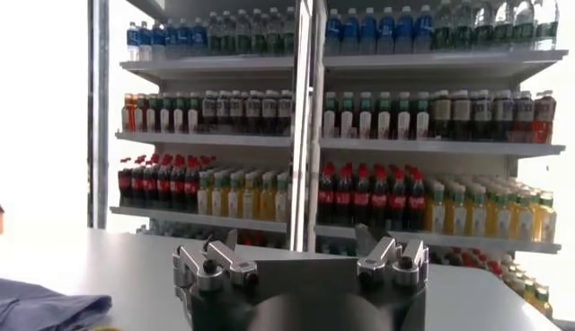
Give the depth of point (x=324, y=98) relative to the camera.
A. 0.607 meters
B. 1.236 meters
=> B. 1.236 meters
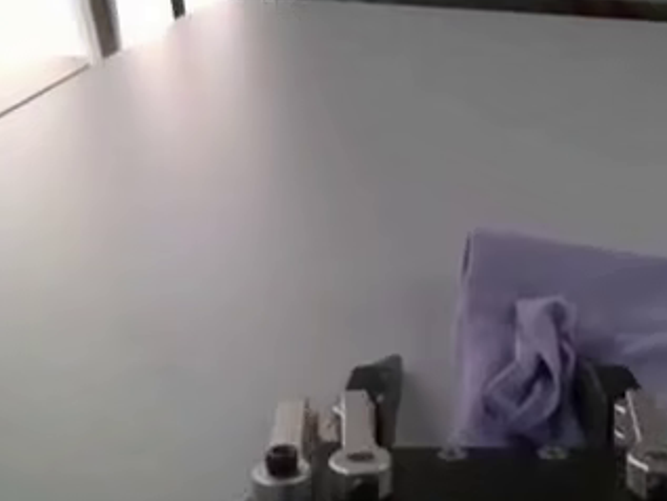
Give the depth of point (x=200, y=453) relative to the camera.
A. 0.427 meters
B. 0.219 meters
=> B. 0.219 meters
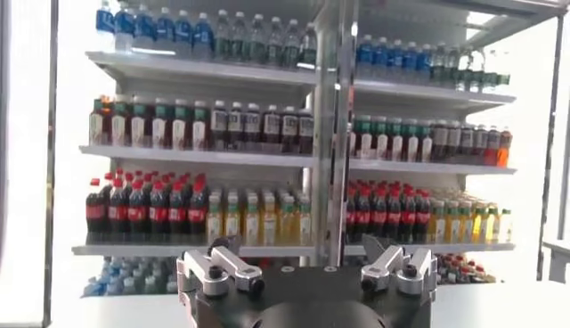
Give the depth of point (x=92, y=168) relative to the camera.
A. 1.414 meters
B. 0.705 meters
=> A. 1.414 meters
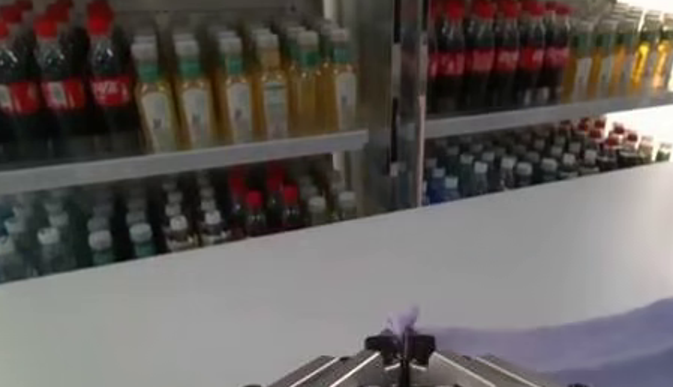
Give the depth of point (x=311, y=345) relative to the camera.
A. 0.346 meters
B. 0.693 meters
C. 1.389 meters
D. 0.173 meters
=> A. 0.346 meters
